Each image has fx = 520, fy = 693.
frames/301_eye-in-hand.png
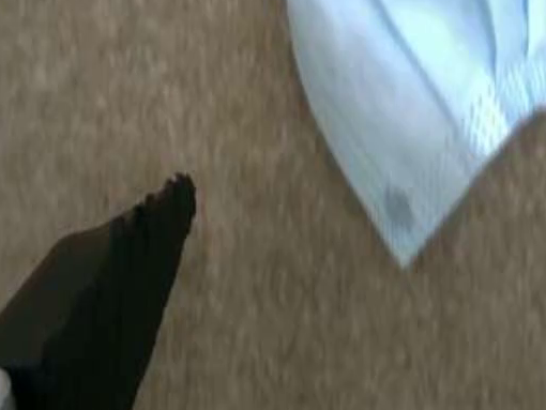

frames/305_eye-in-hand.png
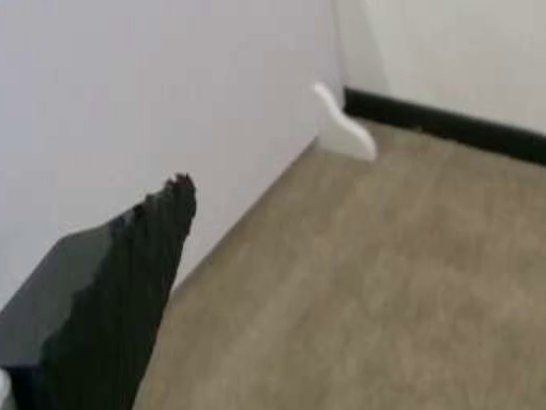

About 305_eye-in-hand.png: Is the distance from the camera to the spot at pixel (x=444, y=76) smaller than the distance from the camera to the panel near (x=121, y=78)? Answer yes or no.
No
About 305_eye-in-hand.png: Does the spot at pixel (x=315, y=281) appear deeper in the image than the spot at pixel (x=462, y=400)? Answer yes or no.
Yes
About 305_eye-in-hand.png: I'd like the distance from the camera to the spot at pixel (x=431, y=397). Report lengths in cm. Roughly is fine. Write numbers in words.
Sixty-five centimetres
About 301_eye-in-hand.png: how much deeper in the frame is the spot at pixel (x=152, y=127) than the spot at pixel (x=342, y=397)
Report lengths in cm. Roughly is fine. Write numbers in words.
Two centimetres
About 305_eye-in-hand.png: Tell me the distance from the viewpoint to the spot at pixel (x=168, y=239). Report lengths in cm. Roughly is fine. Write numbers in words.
Twelve centimetres
